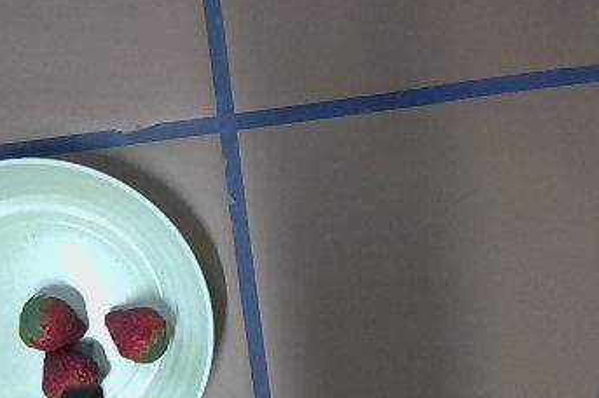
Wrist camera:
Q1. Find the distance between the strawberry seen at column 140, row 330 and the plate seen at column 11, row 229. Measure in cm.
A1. Straight line: 9.5 cm.

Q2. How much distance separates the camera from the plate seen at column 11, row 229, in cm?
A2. Maybe 46.5 cm.

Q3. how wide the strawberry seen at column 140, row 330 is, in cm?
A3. Maybe 3.1 cm.

